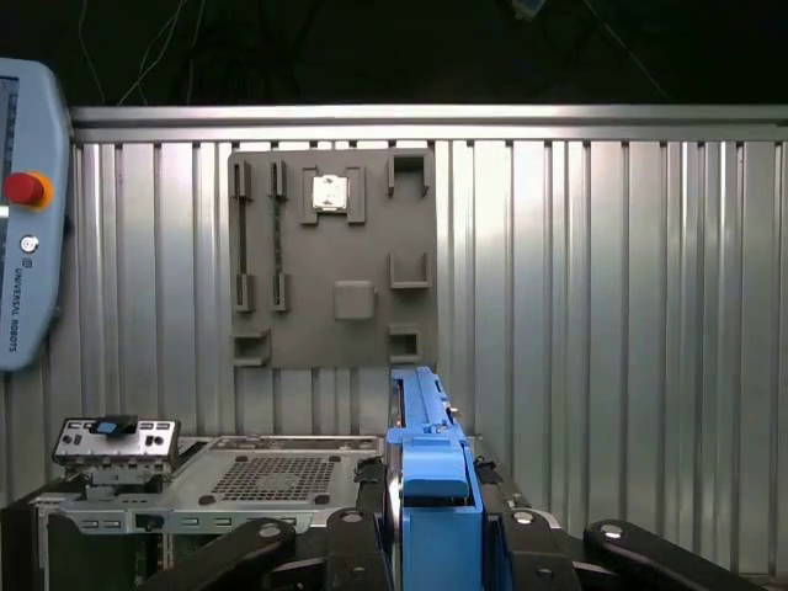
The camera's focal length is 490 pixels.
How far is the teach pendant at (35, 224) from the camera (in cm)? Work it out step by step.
Physical size ≈ 28.0 cm
Opposite edges: (35, 60), (35, 357)
Size in pixels = 357 − 60 = 297 px
Depth = focal length × physical size / size in pixels = 490 × 28.0 / 297 = 46.2 cm
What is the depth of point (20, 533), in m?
0.327
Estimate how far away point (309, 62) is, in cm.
129.0
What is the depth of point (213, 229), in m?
0.492
